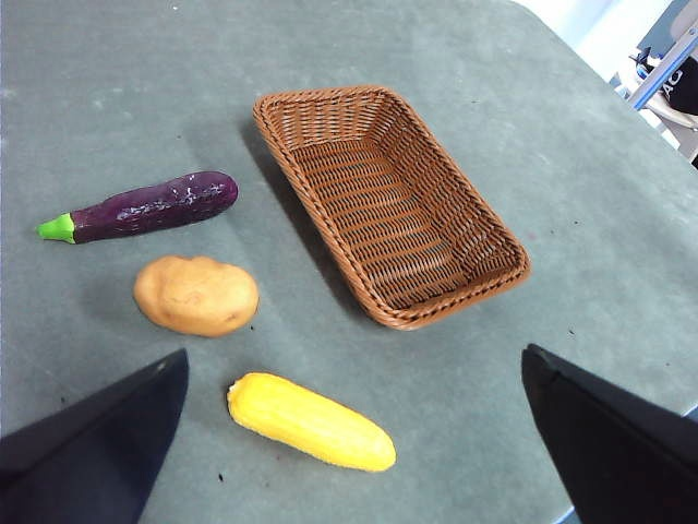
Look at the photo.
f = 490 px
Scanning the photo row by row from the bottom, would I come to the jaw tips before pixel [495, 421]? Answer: No.
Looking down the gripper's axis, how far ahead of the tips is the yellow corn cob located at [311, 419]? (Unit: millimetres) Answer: Close to 187 mm.
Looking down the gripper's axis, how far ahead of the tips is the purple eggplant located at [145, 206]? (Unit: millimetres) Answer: Close to 310 mm.
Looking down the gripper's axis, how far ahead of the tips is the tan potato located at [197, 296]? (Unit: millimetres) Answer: Close to 227 mm.
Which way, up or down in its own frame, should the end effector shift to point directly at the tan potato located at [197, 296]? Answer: You'd move down.
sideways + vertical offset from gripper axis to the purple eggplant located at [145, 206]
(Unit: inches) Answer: Shift 7.3 in left and 1.4 in down.
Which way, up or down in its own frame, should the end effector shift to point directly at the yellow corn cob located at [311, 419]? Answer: Shift down.
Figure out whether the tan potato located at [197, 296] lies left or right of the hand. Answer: The tan potato located at [197, 296]? left.
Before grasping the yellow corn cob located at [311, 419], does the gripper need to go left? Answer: Yes
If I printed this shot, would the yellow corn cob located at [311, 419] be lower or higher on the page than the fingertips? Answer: In the shot, the yellow corn cob located at [311, 419] appears lower than the fingertips.
